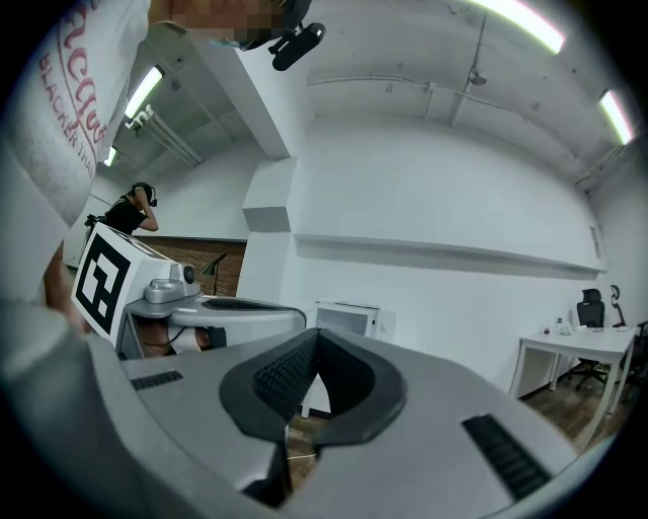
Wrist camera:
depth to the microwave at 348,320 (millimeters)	998
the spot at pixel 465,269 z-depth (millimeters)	961
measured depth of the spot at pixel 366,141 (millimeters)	1237
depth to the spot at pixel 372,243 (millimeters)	1132
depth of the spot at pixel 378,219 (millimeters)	1041
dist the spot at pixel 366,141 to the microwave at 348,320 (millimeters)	1578
